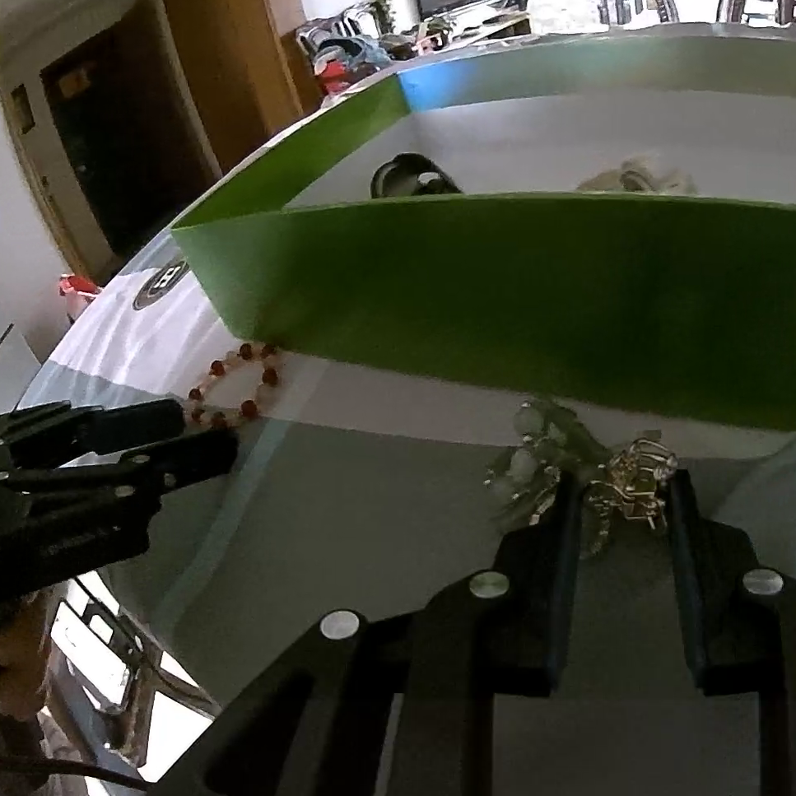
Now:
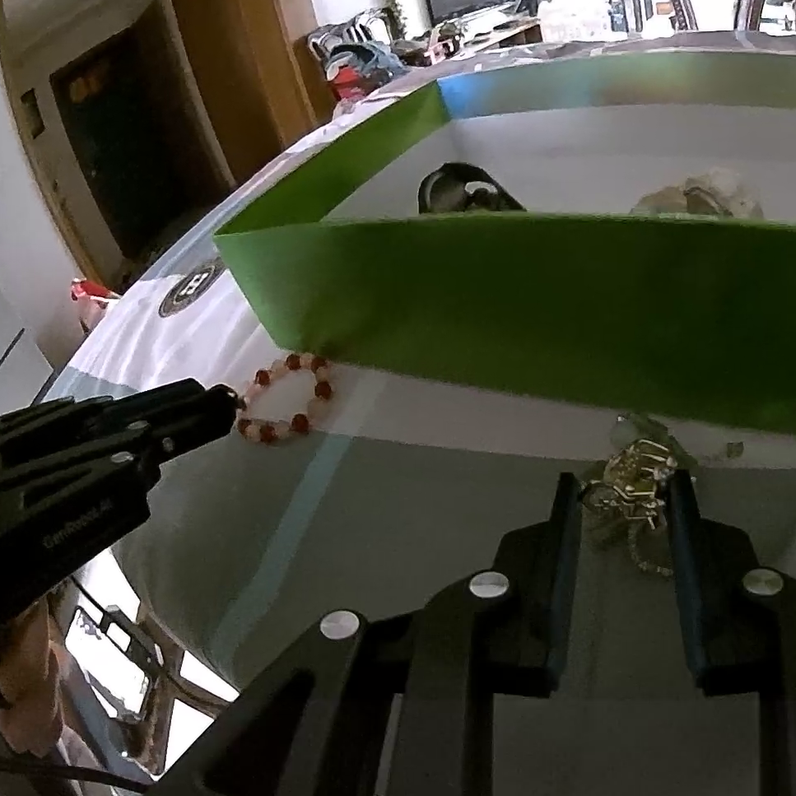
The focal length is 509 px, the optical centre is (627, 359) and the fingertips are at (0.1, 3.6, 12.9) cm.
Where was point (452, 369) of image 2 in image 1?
[384, 356]
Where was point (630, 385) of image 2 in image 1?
[553, 370]
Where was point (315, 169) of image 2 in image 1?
[274, 160]
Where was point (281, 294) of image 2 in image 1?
[237, 284]
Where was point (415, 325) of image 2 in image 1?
[360, 313]
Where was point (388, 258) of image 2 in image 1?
[338, 246]
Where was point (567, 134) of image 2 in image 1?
[522, 124]
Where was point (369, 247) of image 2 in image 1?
[320, 235]
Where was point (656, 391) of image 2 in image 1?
[576, 376]
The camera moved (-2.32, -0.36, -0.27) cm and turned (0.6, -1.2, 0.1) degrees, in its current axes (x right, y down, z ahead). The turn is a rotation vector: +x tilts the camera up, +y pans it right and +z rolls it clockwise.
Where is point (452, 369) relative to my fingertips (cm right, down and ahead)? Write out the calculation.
In image 1: (384, 356)
Lens distortion: too large to triangulate
Depth by eye ≈ 18.0 cm
Right of the camera ≈ -6.5 cm
Down from the camera ≈ 0.4 cm
From the fingertips = (right, down, depth) - fingertips = (-6.5, 0.4, 18.0) - (0.1, 3.6, 12.9) = (-6.6, -3.2, 5.1) cm
Between the fingers? no
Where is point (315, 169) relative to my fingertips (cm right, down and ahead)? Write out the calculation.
In image 1: (274, 160)
Lens distortion: too large to triangulate
Depth by eye ≈ 22.3 cm
Right of the camera ≈ -16.9 cm
Down from the camera ≈ -10.3 cm
From the fingertips = (right, down, depth) - fingertips = (-16.9, -10.3, 22.3) - (0.1, 3.6, 12.9) = (-17.0, -13.9, 9.4) cm
Between the fingers? no
